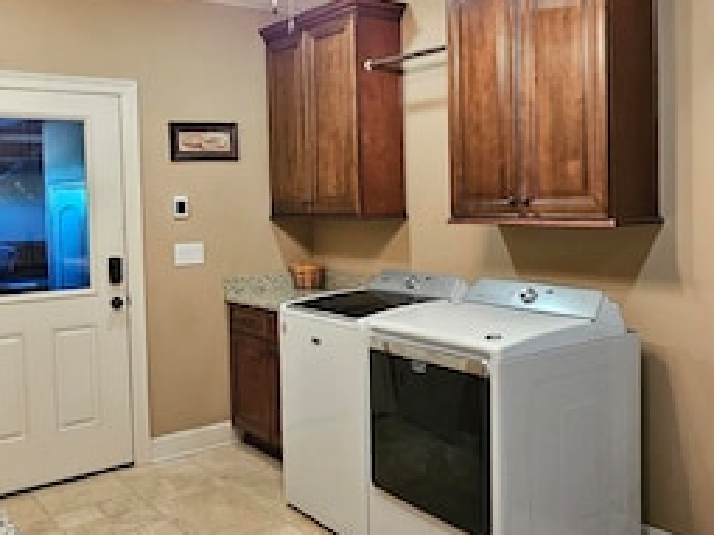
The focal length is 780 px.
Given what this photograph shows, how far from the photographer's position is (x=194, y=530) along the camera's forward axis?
11.1 feet

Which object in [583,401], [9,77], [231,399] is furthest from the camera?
[231,399]

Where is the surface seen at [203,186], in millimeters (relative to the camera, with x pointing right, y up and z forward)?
(-825, 444, 4224)

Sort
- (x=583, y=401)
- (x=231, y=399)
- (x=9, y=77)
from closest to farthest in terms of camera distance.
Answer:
1. (x=583, y=401)
2. (x=9, y=77)
3. (x=231, y=399)

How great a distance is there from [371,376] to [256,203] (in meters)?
1.77

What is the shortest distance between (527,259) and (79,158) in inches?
87.9

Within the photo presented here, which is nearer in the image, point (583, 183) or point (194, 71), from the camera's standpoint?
point (583, 183)

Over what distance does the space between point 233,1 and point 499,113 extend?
1.99 metres

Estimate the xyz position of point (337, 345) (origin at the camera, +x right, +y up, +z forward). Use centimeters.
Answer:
(-7, -30, 310)

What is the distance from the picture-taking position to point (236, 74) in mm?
4292

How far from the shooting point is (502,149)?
294 cm

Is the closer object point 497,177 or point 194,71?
point 497,177

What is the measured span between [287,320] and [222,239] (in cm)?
106

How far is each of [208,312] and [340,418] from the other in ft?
4.71

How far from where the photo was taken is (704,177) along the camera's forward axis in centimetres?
263

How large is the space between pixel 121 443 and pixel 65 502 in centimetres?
46

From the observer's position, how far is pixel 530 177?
283 centimetres

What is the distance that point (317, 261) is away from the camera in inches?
179

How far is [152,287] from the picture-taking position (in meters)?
4.12

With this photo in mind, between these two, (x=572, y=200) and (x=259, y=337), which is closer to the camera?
(x=572, y=200)

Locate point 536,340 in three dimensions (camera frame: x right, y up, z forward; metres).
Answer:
(0.58, -0.23, 2.49)

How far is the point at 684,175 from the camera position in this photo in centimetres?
268

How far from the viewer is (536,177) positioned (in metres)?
2.82
